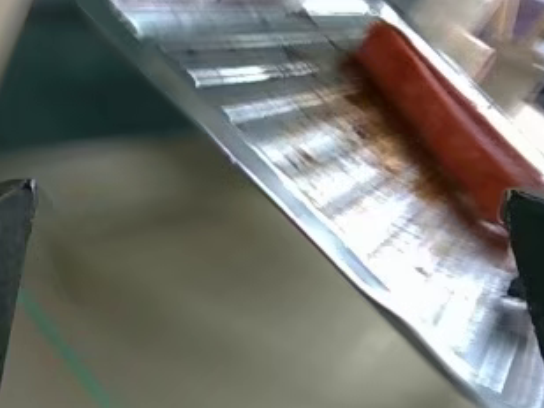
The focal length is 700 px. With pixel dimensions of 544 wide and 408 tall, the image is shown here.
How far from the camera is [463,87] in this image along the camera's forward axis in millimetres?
292

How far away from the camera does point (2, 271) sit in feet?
0.28

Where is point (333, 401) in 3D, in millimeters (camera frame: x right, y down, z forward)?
(21, 68, 246)

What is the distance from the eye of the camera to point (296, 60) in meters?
0.28

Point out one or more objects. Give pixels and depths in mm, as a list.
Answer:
- tray (277, 72): 265 mm

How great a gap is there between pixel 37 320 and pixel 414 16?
0.31 m

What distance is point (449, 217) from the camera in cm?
25.6

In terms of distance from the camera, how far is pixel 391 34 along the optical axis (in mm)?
313

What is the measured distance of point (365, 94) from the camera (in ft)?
0.97

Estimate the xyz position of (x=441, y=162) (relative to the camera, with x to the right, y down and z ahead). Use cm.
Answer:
(6.8, -1.7, 28.5)

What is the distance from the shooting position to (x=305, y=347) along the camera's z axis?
0.846 feet

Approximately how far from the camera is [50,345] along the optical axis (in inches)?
7.79
